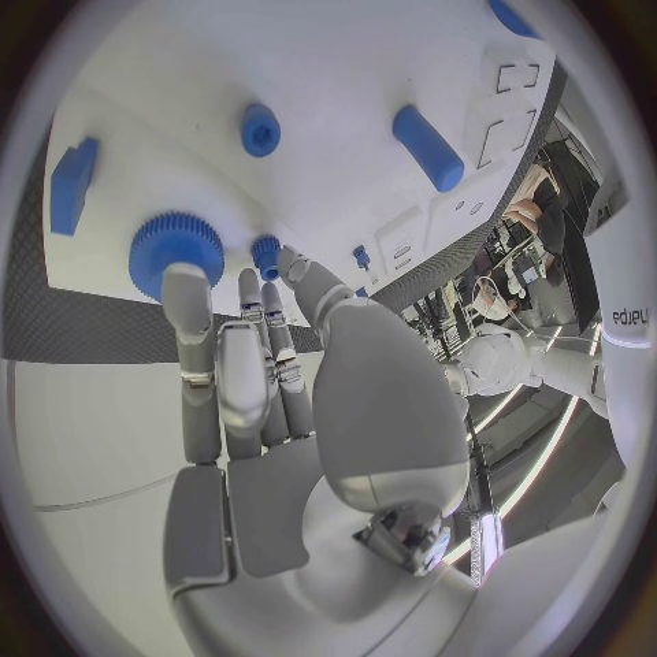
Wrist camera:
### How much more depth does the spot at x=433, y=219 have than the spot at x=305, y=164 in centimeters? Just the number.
10.0

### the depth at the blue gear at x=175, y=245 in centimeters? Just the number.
7.7

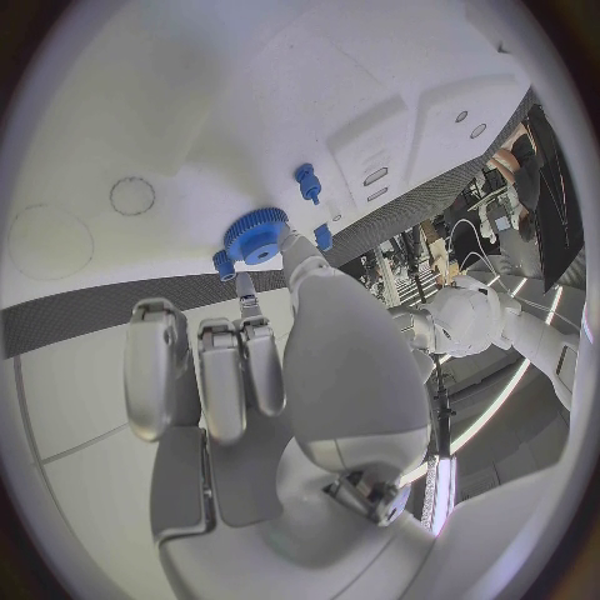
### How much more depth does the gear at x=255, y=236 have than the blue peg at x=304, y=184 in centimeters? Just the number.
3.1

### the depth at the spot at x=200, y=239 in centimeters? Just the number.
12.2

